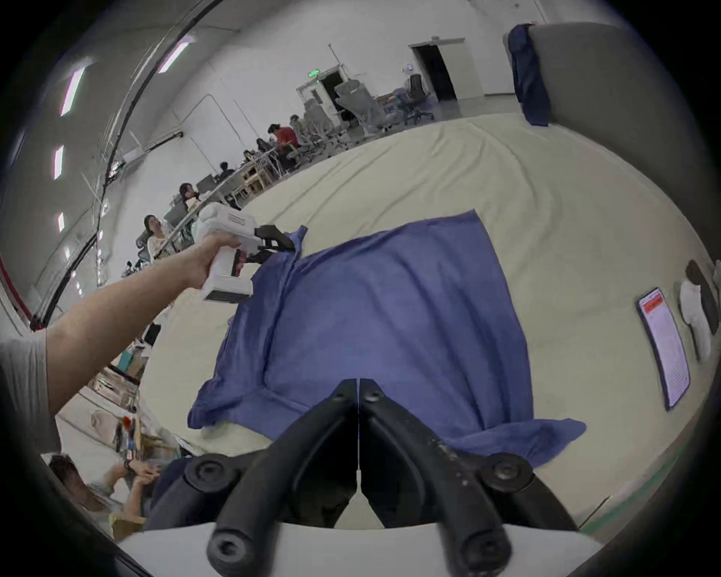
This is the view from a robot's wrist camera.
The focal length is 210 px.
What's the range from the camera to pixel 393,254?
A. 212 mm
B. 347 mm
B
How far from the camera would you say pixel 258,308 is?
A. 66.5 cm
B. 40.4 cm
B
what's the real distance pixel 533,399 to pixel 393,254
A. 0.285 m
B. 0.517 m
A
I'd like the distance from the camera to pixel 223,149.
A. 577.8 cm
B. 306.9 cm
A
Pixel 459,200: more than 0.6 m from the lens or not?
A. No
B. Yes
A
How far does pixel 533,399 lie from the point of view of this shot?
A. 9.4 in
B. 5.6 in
B
